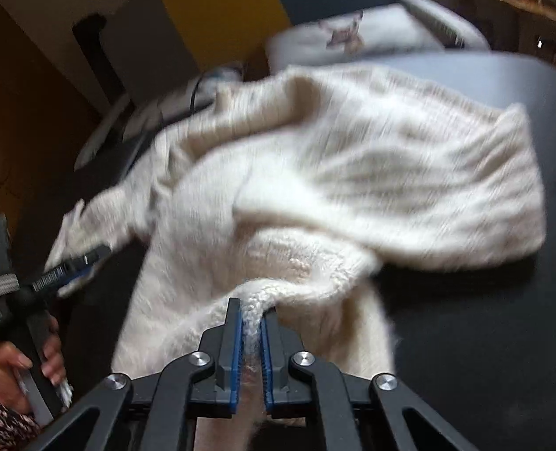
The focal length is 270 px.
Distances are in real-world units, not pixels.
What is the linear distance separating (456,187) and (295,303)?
153mm

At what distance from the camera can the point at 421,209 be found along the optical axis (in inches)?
6.78

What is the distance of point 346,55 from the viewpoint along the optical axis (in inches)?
21.77

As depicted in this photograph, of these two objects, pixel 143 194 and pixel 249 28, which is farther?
pixel 249 28

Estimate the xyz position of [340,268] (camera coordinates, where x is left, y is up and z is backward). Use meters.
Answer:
(-0.031, -0.021, -0.131)

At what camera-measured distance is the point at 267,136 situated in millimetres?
277

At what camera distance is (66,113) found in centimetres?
106.1

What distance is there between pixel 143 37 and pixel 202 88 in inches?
16.23

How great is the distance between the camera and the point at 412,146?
0.190 m

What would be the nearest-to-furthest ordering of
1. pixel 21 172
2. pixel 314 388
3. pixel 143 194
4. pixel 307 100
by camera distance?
1. pixel 314 388
2. pixel 307 100
3. pixel 143 194
4. pixel 21 172

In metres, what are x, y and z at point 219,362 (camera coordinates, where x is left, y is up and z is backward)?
(0.017, -0.043, -0.074)

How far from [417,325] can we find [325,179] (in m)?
0.125

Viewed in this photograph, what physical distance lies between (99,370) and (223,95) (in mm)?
385

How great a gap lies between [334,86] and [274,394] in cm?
27.8

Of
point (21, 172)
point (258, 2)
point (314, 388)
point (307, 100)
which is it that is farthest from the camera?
point (21, 172)

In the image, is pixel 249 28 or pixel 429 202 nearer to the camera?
pixel 429 202

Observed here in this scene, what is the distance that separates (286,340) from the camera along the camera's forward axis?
0.089 meters

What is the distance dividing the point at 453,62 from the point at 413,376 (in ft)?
1.398

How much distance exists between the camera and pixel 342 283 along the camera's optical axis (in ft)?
0.415

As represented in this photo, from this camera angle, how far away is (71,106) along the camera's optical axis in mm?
1090

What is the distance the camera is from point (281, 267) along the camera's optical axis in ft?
0.468

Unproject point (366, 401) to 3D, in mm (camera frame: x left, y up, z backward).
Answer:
(-27, -50, -63)

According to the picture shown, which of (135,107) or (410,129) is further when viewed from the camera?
(135,107)
